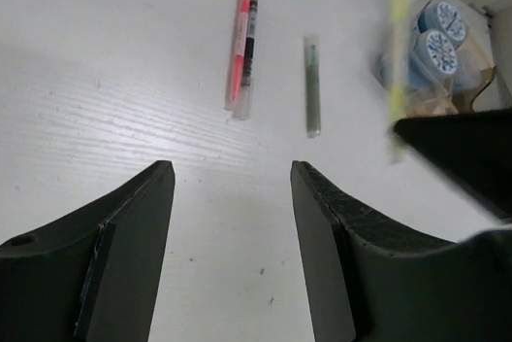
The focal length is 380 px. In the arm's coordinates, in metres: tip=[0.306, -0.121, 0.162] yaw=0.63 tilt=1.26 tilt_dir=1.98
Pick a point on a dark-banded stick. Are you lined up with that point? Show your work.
Dark-banded stick: pixel (249, 49)
Going straight down, the gripper lands at: (116, 204)
Offset right in the image ≈ 0.114 m
Offset up in the image ≈ 0.157 m
Image right, in the arm's axes = (cos(yaw), sin(yaw)) = (cos(0.63), sin(0.63)) = (0.808, 0.589)
Image up, in the arm's axes = (-sin(yaw), cos(yaw)) = (-0.589, 0.808)
Move = offset right * image right + offset up * image up = 0.114 * (0.808, 0.589) + 0.157 * (-0.589, 0.808) = (0.000, 0.194) m
Target = tip + move = (0.306, -0.121) + (0.000, 0.194) = (0.306, 0.073) m
Distance to move = sqrt(0.000^2 + 0.194^2) = 0.194 m
Lined up (within 0.02 m)? 0.194 >= 0.02, so no
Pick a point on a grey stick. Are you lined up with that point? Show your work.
Grey stick: pixel (312, 83)
Going straight down, the gripper lands at: (116, 204)
Offset right in the image ≈ 0.203 m
Offset up in the image ≈ 0.145 m
Image right, in the arm's axes = (cos(yaw), sin(yaw)) = (cos(0.63), sin(0.63)) = (0.808, 0.589)
Image up, in the arm's axes = (-sin(yaw), cos(yaw)) = (-0.589, 0.808)
Move = offset right * image right + offset up * image up = 0.203 * (0.808, 0.589) + 0.145 * (-0.589, 0.808) = (0.079, 0.237) m
Target = tip + move = (0.306, -0.121) + (0.079, 0.237) = (0.385, 0.116) m
Distance to move = sqrt(0.079^2 + 0.237^2) = 0.250 m
Lined up (within 0.02 m)? 0.250 >= 0.02, so no
